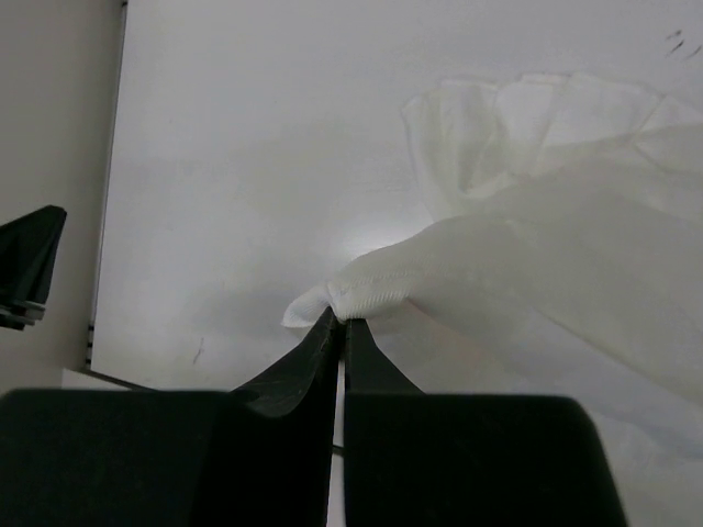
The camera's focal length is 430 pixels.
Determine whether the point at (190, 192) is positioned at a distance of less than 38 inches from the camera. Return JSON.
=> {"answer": true}
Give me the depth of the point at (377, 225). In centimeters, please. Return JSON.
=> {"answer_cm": 48.1}
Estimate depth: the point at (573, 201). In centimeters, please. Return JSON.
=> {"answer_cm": 39.1}
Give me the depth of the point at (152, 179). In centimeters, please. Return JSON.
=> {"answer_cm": 69.3}
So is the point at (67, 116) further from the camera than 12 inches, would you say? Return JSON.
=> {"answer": true}
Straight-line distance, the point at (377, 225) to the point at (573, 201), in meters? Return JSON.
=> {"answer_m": 0.198}
